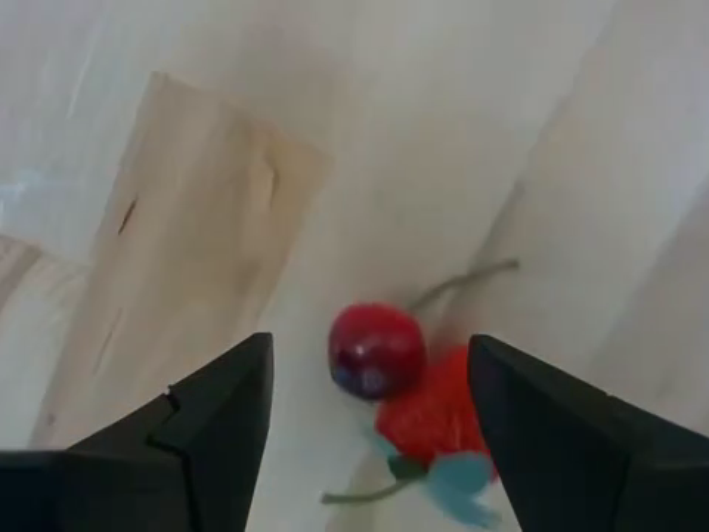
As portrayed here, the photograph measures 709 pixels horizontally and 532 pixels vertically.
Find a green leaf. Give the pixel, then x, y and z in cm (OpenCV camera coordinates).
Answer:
[405, 467], at (1.3, 5.1, 12.1)

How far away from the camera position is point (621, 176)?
0.412 feet

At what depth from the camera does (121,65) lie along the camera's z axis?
0.10m

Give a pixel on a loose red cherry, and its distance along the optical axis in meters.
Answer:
(375, 350), 0.114 meters

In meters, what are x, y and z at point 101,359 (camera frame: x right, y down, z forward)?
(-0.067, 0.025, 0.123)

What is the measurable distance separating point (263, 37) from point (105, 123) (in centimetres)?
4.1

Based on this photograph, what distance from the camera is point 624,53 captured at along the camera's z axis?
0.12 metres

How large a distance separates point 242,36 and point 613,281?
114 mm

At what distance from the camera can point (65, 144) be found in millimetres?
107

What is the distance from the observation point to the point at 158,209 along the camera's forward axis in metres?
0.11

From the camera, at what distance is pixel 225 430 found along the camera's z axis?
7.1 centimetres

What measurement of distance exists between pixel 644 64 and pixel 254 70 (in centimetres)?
9.3

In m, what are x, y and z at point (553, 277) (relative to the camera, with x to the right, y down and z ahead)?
(0.053, 0.003, 0.131)

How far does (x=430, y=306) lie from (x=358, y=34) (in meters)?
0.07

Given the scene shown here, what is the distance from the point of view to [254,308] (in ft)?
0.41

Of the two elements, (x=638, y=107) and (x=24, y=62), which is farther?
(x=638, y=107)

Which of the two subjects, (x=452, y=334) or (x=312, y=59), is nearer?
(x=312, y=59)

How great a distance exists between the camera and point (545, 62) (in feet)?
0.38
